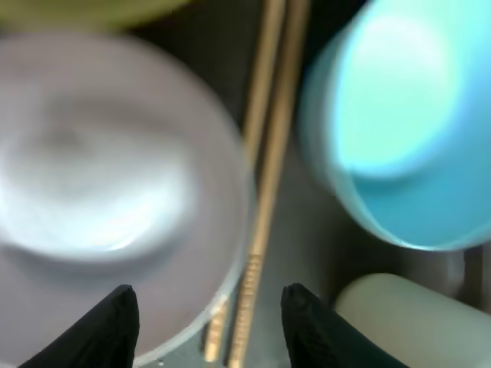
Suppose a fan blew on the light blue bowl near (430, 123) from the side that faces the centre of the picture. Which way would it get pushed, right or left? right
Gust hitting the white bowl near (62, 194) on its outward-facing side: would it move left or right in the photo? right
